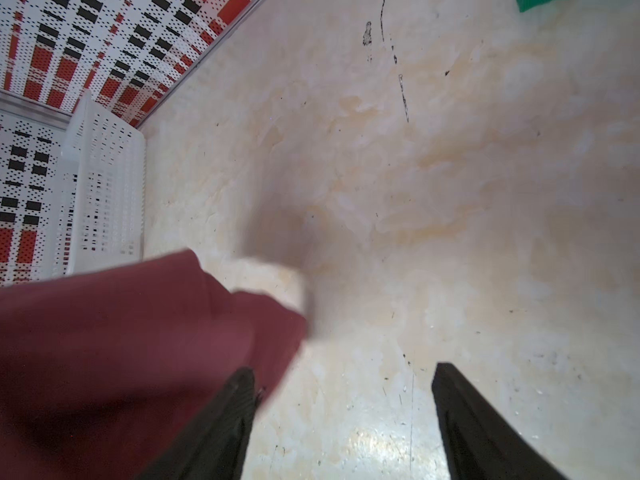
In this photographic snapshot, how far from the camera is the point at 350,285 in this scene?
22.7 cm

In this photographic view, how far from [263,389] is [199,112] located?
0.438 m

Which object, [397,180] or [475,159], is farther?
[397,180]

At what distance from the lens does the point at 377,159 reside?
22.3 cm

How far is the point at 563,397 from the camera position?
0.131 metres

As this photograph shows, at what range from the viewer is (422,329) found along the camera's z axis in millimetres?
184

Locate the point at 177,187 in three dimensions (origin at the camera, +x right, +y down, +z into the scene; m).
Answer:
(-0.243, -0.086, 0.486)

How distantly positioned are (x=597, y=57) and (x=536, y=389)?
175mm

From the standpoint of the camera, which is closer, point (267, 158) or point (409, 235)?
point (409, 235)

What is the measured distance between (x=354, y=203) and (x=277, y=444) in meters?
0.226

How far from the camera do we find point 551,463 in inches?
5.21

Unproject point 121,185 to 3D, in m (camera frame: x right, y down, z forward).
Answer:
(-0.377, -0.098, 0.550)

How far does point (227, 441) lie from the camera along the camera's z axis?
8.0 centimetres

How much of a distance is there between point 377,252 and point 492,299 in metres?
0.085

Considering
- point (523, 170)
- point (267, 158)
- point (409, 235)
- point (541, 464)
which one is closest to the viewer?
point (541, 464)

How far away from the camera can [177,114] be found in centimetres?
52.8

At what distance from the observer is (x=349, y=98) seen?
250 millimetres
